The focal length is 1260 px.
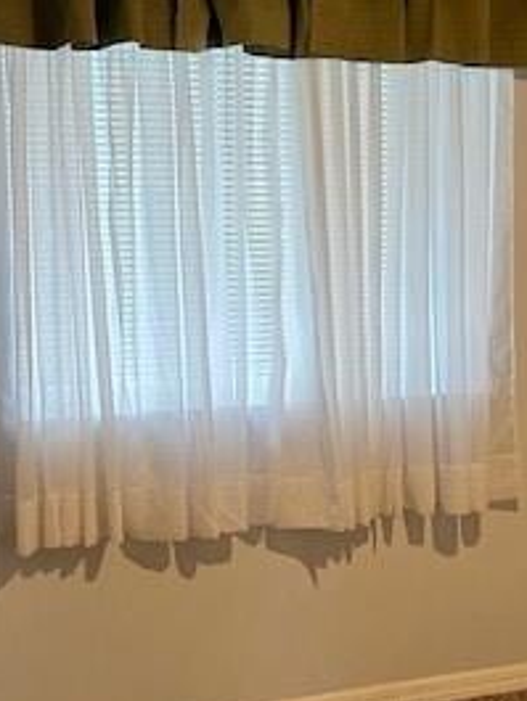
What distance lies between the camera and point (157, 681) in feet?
9.83

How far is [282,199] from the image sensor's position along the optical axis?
2.83 m

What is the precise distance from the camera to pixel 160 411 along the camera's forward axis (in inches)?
111

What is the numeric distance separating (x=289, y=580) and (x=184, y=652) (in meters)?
0.31

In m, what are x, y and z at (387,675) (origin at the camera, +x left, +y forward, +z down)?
(-0.32, 3.17, 0.84)

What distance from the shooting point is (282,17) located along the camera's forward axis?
107 inches

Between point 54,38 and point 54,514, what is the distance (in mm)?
995

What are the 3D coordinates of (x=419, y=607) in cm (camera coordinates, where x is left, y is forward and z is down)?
(-40, 317, 66)

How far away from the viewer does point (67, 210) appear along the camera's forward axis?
2.69 m

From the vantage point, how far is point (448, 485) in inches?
120

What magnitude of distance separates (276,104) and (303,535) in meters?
1.02

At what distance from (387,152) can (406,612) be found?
1.15 meters

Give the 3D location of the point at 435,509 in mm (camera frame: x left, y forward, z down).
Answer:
(-423, 3057, 391)

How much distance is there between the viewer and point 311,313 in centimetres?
287

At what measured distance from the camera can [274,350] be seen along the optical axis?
9.42 feet

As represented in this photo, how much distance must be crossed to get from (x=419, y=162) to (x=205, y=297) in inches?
23.4

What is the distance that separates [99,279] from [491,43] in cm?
104

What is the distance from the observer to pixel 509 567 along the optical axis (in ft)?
10.6
